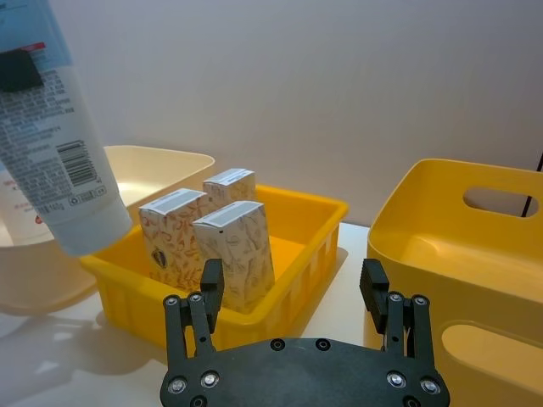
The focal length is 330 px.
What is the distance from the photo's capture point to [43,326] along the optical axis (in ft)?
1.01

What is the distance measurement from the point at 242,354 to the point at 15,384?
0.25 m

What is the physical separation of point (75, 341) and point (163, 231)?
12.4 centimetres

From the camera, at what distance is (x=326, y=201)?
1.368 feet

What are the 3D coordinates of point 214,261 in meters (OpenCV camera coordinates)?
(-0.029, 0.029, 0.165)

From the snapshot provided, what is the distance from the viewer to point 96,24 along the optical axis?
0.58 m

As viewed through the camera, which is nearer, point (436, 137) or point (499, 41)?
point (499, 41)

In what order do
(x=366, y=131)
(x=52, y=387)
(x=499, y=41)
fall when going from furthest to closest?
(x=366, y=131) → (x=499, y=41) → (x=52, y=387)

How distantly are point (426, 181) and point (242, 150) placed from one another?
11.32 inches

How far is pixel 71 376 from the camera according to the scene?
0.26 m

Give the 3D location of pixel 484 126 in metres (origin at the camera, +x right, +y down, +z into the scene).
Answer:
(0.262, -0.095, 0.410)

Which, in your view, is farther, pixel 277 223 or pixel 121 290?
pixel 277 223

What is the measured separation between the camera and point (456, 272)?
0.41m

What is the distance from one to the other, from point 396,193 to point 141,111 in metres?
0.49

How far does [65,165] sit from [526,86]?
0.47 m

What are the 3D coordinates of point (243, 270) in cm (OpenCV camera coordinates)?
(-2.5, 5.8, 29.2)

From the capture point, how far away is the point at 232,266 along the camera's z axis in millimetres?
281

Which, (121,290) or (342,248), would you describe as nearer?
(121,290)

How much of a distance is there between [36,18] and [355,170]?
40.7 cm

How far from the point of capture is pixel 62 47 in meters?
0.19

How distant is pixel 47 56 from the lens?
0.18m

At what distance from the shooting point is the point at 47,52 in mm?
180

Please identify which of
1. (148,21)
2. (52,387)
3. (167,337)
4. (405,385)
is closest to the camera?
(405,385)
